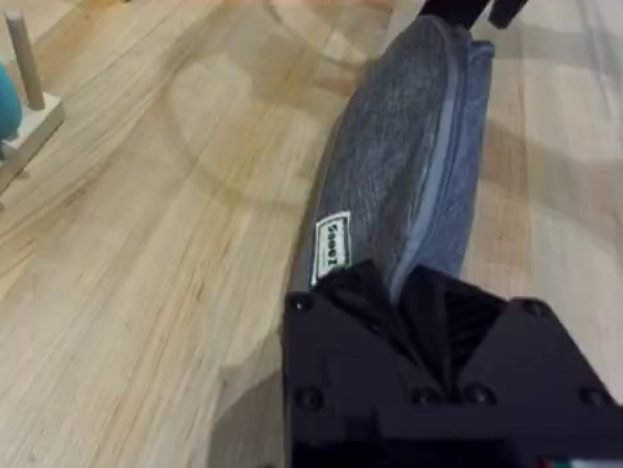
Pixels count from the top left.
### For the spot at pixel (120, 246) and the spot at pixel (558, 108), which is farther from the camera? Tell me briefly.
It's the spot at pixel (558, 108).

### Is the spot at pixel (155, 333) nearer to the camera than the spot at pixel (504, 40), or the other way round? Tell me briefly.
Pretty sure it's the spot at pixel (155, 333).

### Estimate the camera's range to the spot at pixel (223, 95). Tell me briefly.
Maybe 0.331 metres.

